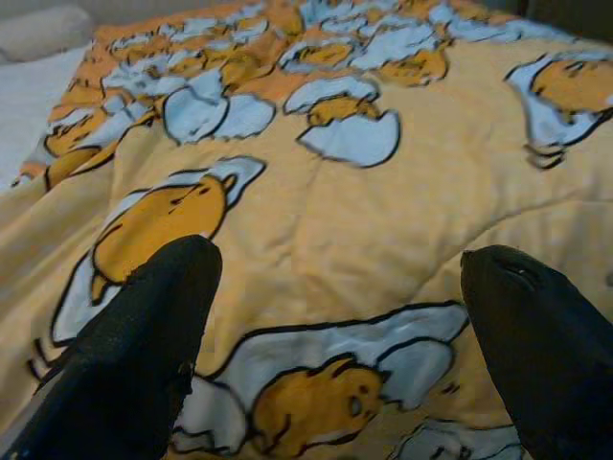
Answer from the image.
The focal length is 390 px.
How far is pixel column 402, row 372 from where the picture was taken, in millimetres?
I'd say 370mm.

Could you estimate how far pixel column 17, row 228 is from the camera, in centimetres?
It's about 37.8cm away.

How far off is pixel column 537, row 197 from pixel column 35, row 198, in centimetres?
About 51.0cm, straight-line.

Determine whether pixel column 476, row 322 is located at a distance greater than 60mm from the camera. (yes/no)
Yes

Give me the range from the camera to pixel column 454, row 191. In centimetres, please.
It's 37.9cm away.

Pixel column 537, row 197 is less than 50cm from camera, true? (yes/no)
Yes

